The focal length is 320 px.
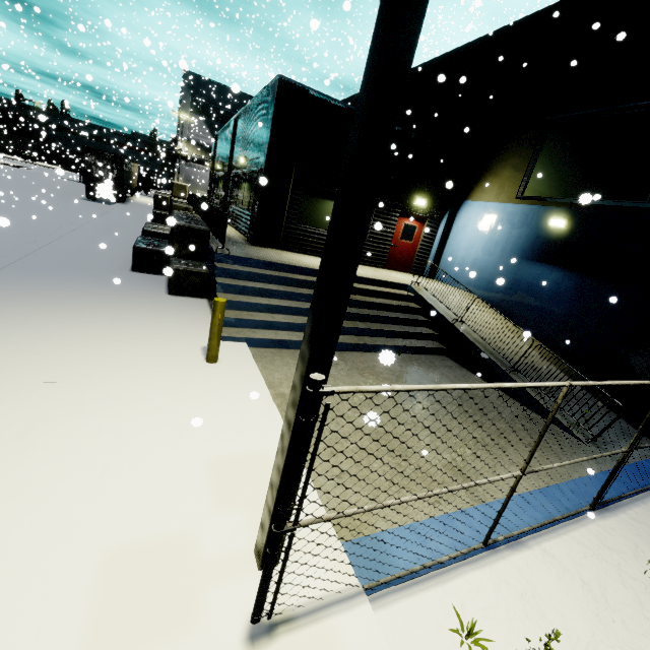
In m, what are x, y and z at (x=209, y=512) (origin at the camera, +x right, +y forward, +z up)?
(-1.10, 3.09, -1.78)

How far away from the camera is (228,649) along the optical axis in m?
2.19

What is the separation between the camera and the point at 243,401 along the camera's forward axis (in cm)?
488

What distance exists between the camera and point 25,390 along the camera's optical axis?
4.03 meters

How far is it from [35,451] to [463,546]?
458 cm

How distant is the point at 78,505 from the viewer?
285cm

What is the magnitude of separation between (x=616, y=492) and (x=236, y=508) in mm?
5945

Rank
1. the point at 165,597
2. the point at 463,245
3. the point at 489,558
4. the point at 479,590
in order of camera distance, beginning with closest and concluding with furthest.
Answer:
the point at 165,597 < the point at 479,590 < the point at 489,558 < the point at 463,245

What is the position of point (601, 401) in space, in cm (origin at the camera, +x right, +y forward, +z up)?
(711, 835, -197)

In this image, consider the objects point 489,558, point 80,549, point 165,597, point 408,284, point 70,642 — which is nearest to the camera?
point 70,642

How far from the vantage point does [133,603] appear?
231cm

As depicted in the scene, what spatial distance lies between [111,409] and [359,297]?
7192 mm

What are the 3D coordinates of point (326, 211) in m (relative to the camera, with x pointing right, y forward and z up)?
(0.06, 12.11, 4.22)

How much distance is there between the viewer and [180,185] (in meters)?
20.5

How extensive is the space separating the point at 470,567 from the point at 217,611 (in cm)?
252

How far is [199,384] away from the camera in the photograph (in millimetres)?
5051

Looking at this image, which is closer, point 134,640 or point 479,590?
point 134,640

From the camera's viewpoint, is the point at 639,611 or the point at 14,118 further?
the point at 14,118

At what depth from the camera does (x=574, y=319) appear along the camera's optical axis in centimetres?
986

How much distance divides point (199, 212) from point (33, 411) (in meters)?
12.8

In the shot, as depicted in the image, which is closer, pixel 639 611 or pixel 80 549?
pixel 80 549

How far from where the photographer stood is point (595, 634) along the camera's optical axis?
301 centimetres

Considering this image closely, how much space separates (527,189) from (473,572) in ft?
40.7
